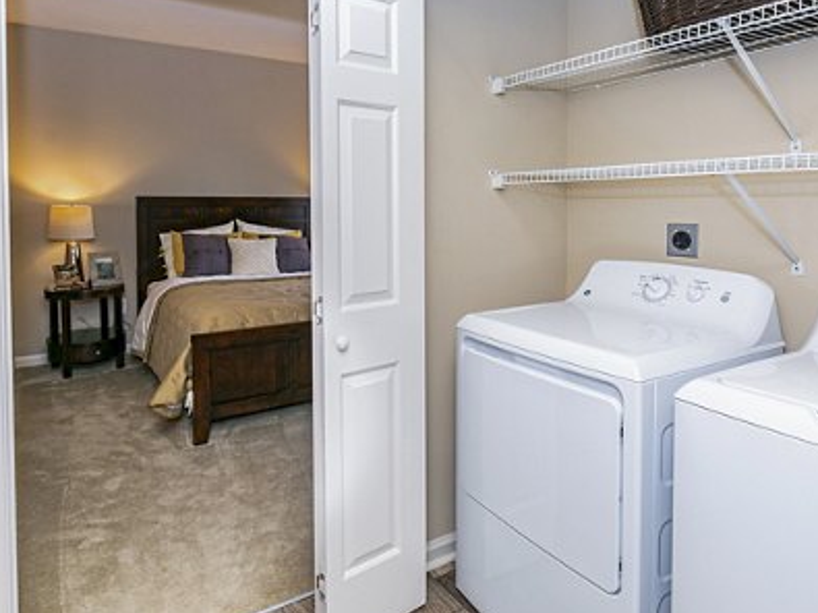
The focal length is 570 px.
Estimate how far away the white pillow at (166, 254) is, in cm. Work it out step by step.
Endpoints: (166, 231), (170, 278)
True span: about 39.0 cm
Apparent span = sqrt((170 - 166)^2 + (278 - 231)^2) = 47 px
Depth = focal length * true span / apparent span = 570 * 39.0 / 47 = 473.0 cm
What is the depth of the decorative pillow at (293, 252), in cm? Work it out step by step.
Endpoints: (293, 236), (293, 273)
True span: about 32.0 cm
Apparent span = 273 - 236 = 37 px
Depth = focal length * true span / apparent span = 570 * 32.0 / 37 = 493.0 cm
